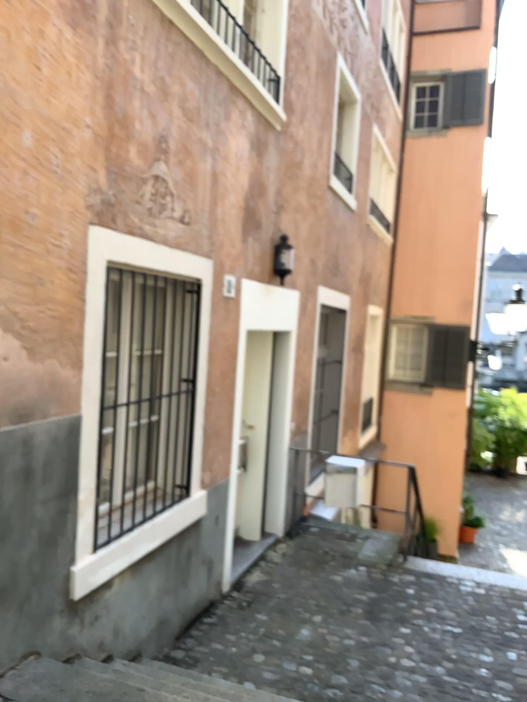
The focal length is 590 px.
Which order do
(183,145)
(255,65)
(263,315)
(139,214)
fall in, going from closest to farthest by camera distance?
(139,214) → (183,145) → (255,65) → (263,315)

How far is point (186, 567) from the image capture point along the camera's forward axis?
3.93 meters

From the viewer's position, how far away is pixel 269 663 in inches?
144

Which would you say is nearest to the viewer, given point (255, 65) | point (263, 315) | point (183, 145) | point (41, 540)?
point (41, 540)

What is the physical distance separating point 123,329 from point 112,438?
0.65 metres

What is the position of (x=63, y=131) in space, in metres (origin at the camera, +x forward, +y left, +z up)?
(2.48, 0.84, 0.91)

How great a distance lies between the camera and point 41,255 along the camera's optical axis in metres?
2.41

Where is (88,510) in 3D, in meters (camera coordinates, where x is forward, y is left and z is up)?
(2.82, 0.84, -0.77)

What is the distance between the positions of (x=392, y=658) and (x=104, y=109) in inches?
142

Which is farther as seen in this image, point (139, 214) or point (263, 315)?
point (263, 315)

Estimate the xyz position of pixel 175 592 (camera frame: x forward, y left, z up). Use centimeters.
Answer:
(380, 57, -156)

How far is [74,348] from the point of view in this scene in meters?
2.68

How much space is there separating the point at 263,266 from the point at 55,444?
269cm

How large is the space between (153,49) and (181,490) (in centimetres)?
264

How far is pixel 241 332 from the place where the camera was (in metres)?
4.64

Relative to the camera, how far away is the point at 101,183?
2.76m

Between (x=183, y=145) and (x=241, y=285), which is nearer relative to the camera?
(x=183, y=145)

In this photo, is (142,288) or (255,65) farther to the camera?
(255,65)

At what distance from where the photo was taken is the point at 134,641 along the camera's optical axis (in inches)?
133

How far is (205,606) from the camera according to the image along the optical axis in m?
4.29

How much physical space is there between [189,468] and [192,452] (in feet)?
0.37

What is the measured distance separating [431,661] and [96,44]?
3976mm

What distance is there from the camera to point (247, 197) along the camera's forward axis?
4.47 m
